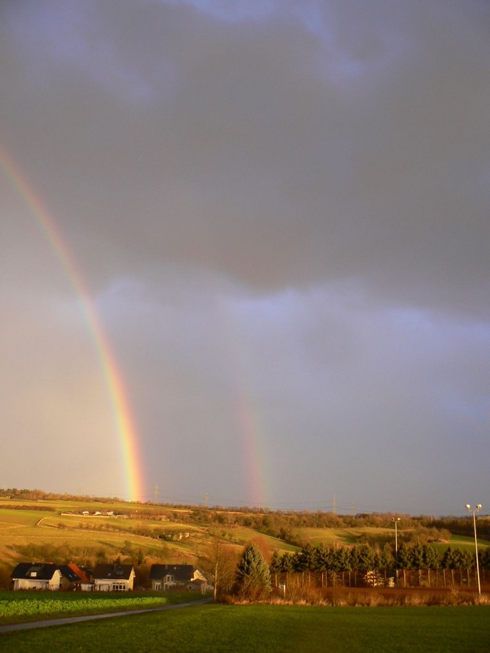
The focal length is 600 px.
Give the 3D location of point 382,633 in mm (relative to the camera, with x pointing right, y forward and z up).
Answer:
(6506, 28531, -14543)

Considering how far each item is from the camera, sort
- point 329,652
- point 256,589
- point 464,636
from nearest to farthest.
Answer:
point 329,652 → point 464,636 → point 256,589

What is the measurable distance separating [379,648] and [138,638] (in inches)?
392

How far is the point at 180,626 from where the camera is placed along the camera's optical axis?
1246 inches

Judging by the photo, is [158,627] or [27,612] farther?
[27,612]

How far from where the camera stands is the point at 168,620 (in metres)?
35.8

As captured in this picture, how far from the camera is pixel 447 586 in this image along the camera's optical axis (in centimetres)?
7294

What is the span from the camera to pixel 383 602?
5269cm

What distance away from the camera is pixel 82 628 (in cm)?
3009

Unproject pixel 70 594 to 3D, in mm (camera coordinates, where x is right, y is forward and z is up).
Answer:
(-19796, 68312, -30379)

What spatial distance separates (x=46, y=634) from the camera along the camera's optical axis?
2678cm

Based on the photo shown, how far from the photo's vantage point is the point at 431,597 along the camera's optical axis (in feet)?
172

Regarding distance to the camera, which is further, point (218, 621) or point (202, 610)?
point (202, 610)

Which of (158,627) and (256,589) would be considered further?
(256,589)

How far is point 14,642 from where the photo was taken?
23406mm

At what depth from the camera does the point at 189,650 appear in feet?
69.6

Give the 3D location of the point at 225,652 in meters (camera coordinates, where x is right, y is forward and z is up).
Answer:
(-0.66, 20.70, -11.20)

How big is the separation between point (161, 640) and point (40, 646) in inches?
198

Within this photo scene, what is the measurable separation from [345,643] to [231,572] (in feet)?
143

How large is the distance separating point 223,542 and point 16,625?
41504 mm

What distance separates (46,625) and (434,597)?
34.4 meters

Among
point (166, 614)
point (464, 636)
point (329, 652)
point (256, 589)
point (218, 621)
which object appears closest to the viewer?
point (329, 652)

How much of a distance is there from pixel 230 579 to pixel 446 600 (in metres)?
23.1
